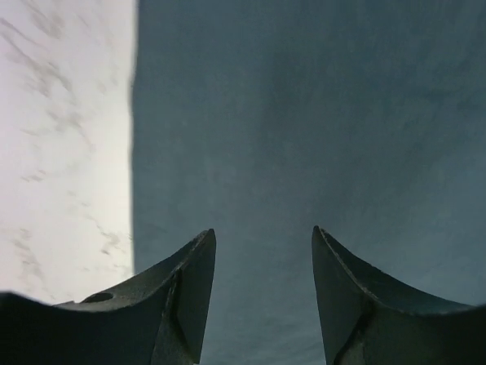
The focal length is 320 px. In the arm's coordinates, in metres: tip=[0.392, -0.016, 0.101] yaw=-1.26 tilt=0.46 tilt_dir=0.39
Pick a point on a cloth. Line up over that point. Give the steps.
Cloth: pixel (326, 122)
Going straight down, the gripper lands at: (268, 168)
Error right in the image ≈ 0.041 m
Error up in the image ≈ 0.034 m
Image right, in the arm's axes = (cos(yaw), sin(yaw)) = (cos(-1.26), sin(-1.26)) = (0.306, -0.952)
Image up, in the arm's axes = (-sin(yaw), cos(yaw)) = (0.952, 0.306)
Move = error right × image right + error up × image up = 0.041 × (0.306, -0.952) + 0.034 × (0.952, 0.306) = (0.045, -0.029) m
Goal = tip + move = (0.392, -0.016) + (0.045, -0.029) = (0.437, -0.045) m
Length of the move = √(0.045² + (-0.029)²) = 0.054 m
Lined up already (within 0.02 m)? 0.054 ≥ 0.02, so no
